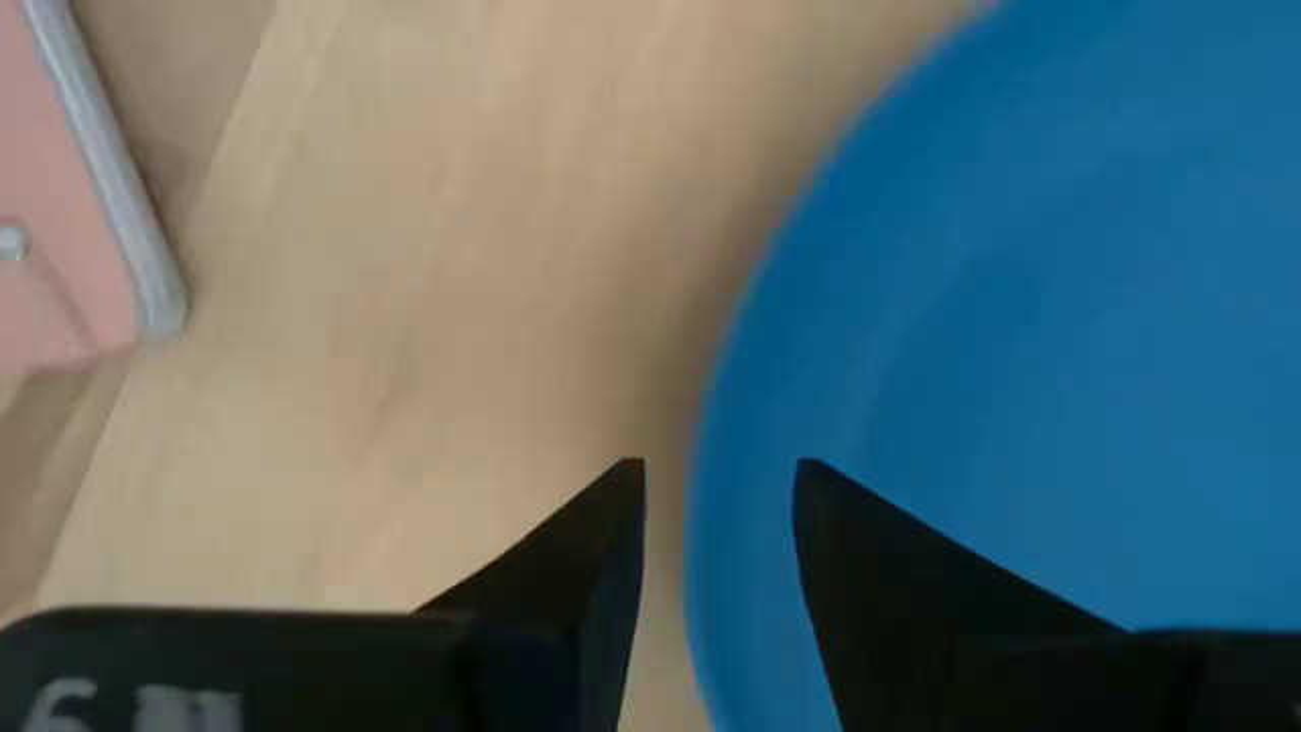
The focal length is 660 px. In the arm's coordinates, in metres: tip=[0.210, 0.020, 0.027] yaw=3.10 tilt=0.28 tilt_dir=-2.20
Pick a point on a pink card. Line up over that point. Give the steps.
Pink card: at (53, 224)
Spot straight below the gripper: (676, 439)
Gap right in the image ≈ -0.112 m
Gap up in the image ≈ 0.043 m
Image right, in the arm's axes = (cos(yaw), sin(yaw)) = (cos(3.10), sin(3.10)) = (-0.999, 0.042)
Image up, in the arm's axes = (-sin(yaw), cos(yaw)) = (-0.042, -0.999)
Move = gap right · image right + gap up · image up = -0.112 · (-0.999, 0.042) + 0.043 · (-0.042, -0.999) = (0.110, -0.048) m
Goal = tip + move = (0.210, 0.020) + (0.110, -0.048) = (0.320, -0.028) m
Distance to move = √(0.110² + (-0.048)²) = 0.120 m
Lined up before moving (within 0.02 m)? 0.120 ≥ 0.02, so no
